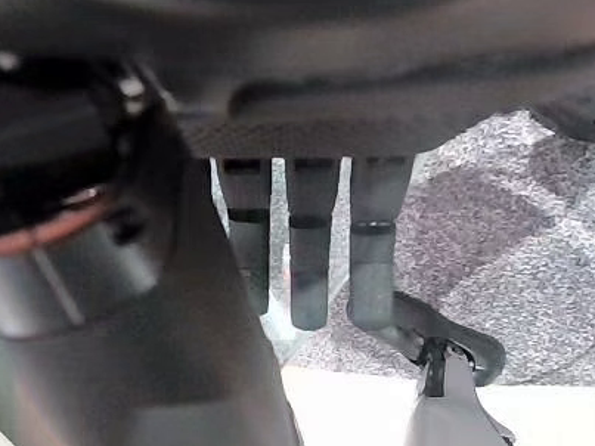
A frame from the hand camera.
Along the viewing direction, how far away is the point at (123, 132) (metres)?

0.062

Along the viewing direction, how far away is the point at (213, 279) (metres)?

0.080

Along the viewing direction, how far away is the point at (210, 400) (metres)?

0.082

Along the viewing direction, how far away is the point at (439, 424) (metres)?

0.374

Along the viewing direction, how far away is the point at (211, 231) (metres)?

0.079

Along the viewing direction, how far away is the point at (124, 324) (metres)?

0.069

